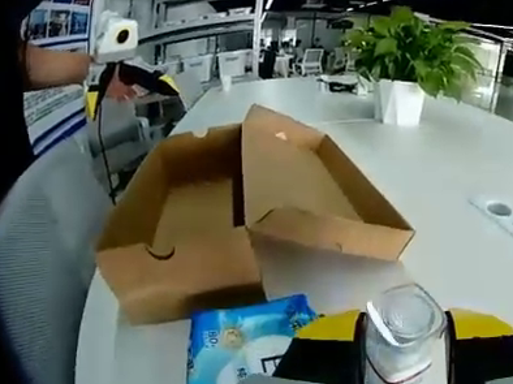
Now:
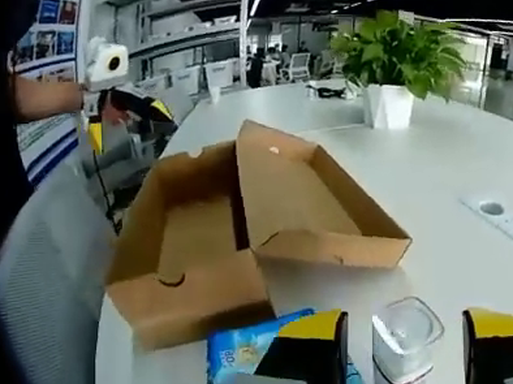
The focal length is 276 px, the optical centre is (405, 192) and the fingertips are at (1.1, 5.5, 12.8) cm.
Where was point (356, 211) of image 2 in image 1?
[359, 200]
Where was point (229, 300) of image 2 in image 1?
[221, 278]
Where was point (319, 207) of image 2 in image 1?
[322, 194]
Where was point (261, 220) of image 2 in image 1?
[261, 203]
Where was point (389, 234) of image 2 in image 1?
[392, 224]
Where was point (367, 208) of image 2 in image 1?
[371, 198]
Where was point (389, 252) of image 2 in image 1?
[390, 243]
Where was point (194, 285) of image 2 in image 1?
[185, 260]
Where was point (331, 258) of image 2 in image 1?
[332, 245]
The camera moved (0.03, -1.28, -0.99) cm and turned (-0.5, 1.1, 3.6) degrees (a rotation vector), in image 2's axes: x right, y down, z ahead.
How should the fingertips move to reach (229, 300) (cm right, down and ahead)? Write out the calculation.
Same point in image 1: (221, 278)
Lens distortion: too large to triangulate
Estimated depth ≈ 18.4 cm
Right of the camera ≈ -14.7 cm
Down from the camera ≈ 9.1 cm
Offset = (right, down, depth) - fingertips = (-14.7, 9.1, 18.4) - (1.1, 5.5, 12.8) = (-15.8, 3.6, 5.6) cm
If I closed now, would that point be between the fingertips? no
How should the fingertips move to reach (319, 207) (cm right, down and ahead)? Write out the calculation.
Same point in image 1: (322, 194)
Lens distortion: small
Without the rotation = (322, 194) rotated by (0.5, -1.1, -3.6) degrees = (316, 197)
Parallax in y = 197 - 207 = -10 px
Pixels from centre = 197 - 192 = 5 px
Depth = (focal length × move down - pixels from centre × move ahead) / parallax = (276 × (-1.28) - 5 × (-0.99)) / (-10) = (-353.28 - (-4.95)) / (-10) = -348.33 / (-10) = 34.8 cm
Right of the camera ≈ -11.2 cm
Down from the camera ≈ 2.0 cm
Offset = (right, down, depth) - fingertips = (-11.2, 2.0, 34.8) - (1.1, 5.5, 12.8) = (-12.3, -3.5, 22.0) cm
If I closed now, would that point be between the fingertips? no
